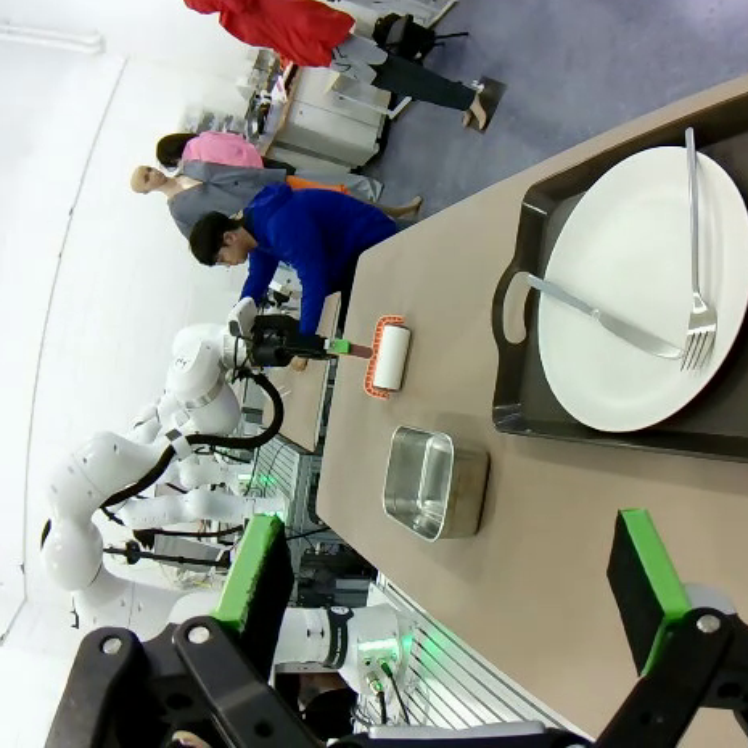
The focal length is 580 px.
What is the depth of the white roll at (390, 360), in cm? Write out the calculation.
True size ≈ 10.5 cm
Endpoints: (384, 389), (398, 326)
Apparent size = sqrt((398 - 384)^2 + (389 - 326)^2) = 65 px
Depth = focal length * true size / apparent size = 580 * 10.5 / 65 = 93.7 cm
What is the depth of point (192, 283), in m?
4.42
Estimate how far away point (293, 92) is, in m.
3.98
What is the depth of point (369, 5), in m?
3.48
